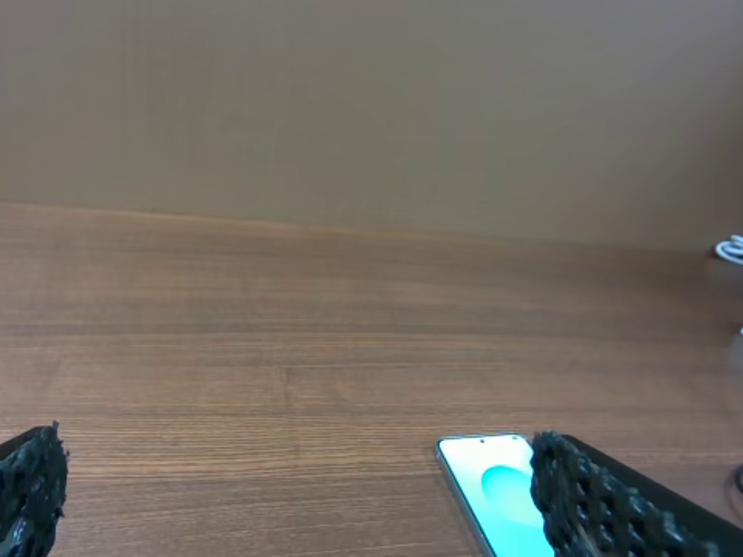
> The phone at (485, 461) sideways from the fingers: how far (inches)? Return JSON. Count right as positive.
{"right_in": 4.5}
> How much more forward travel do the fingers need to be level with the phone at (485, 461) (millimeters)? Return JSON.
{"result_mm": 166}
